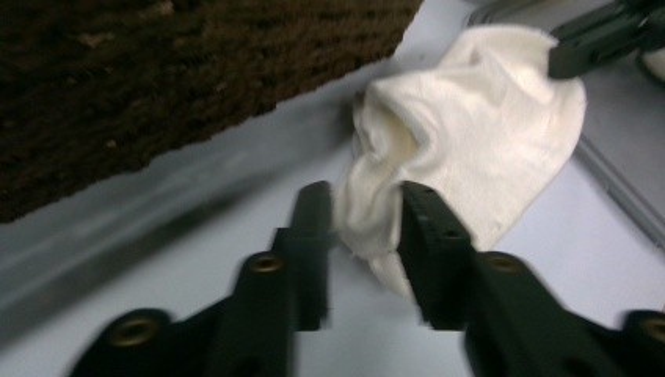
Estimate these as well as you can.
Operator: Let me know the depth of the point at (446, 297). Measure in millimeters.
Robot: The camera is 68 millimeters from the point at (446, 297).
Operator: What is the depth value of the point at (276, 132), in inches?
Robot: Looks like 6 inches.
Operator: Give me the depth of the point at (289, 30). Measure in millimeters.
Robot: Estimated at 113 millimeters.
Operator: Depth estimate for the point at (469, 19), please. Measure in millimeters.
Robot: It's roughly 211 millimeters from the lens.
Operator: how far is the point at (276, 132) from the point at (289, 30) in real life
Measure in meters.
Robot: I get 0.04 meters.
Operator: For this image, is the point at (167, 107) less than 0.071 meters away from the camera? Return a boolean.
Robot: false
